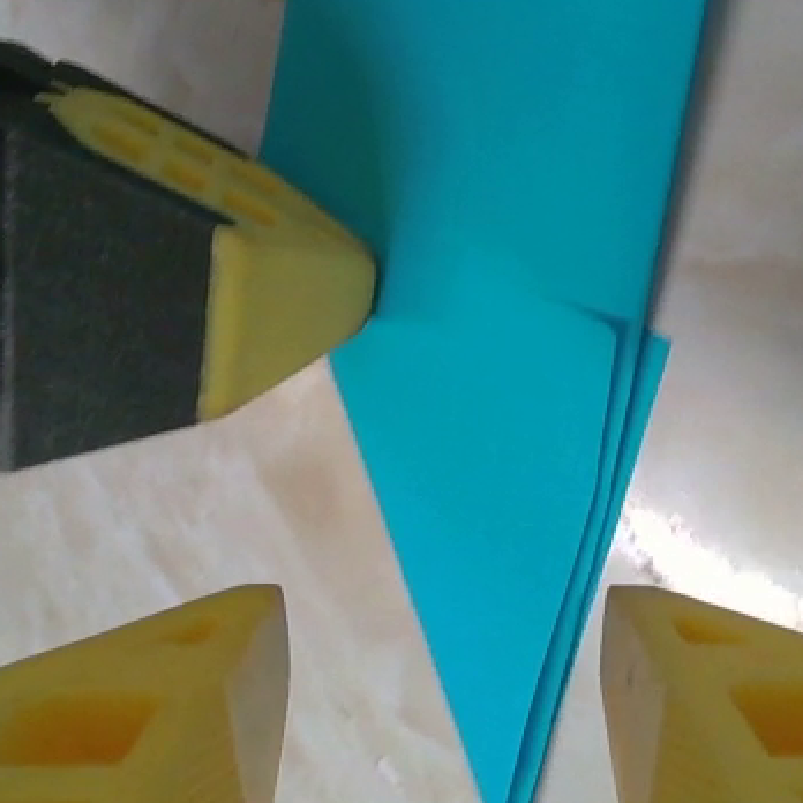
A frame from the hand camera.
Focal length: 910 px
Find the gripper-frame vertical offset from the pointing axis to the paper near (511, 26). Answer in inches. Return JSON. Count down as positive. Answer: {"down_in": -2}
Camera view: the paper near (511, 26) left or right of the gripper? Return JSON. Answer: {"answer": "right"}
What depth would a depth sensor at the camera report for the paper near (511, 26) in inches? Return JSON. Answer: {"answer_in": 6}
